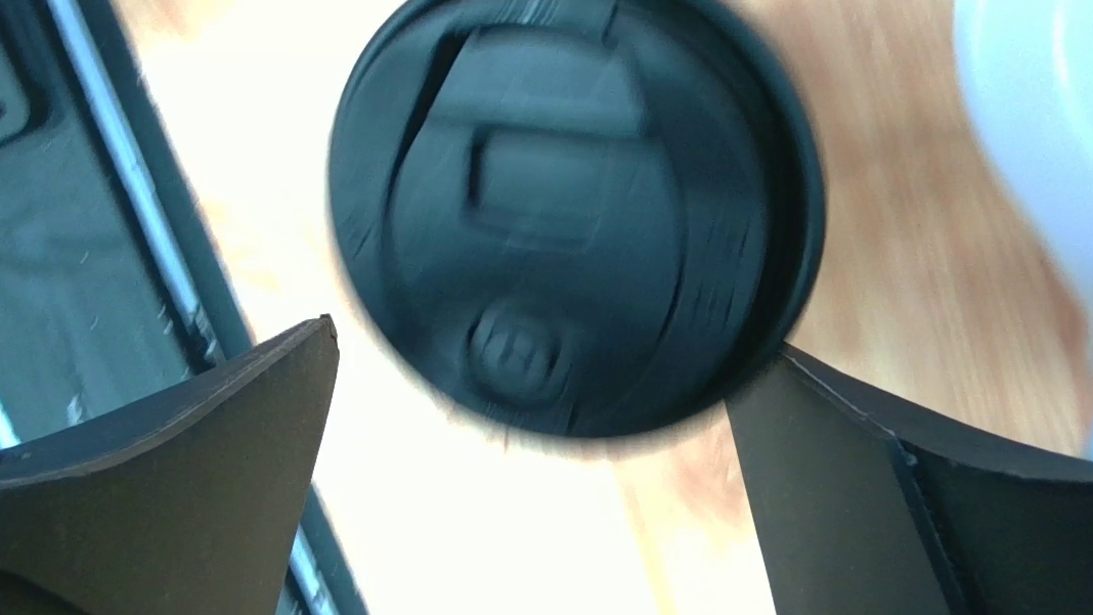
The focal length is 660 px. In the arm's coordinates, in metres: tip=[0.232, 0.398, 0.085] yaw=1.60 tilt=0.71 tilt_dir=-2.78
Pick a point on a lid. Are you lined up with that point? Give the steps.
Lid: pixel (560, 141)
Spot straight below the gripper: (524, 336)
Gap right in the picture ≈ 0.017 m
Gap up in the picture ≈ 0.045 m
Picture right, in the arm's axes = (cos(yaw), sin(yaw)) = (cos(1.60), sin(1.60)) = (-0.029, 1.000)
Picture up, in the arm's axes = (-sin(yaw), cos(yaw)) = (-1.000, -0.029)
Move = gap right × picture right + gap up × picture up = 0.017 × (-0.029, 1.000) + 0.045 × (-1.000, -0.029) = (-0.045, 0.016) m
Goal = tip + move = (0.232, 0.398) + (-0.045, 0.016) = (0.187, 0.414) m
Distance to move = √((-0.045)² + 0.016²) = 0.048 m
Lined up (within 0.02 m)? 0.048 ≥ 0.02, so no
